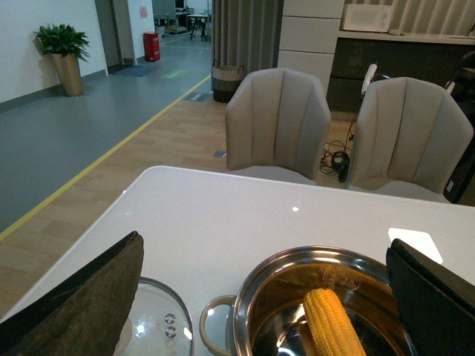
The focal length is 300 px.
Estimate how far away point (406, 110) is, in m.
1.260
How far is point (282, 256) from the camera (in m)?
0.393
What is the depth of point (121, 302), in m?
0.085
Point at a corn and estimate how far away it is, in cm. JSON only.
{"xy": [334, 334], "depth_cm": 34.8}
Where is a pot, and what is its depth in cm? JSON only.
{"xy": [266, 324], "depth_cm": 38.3}
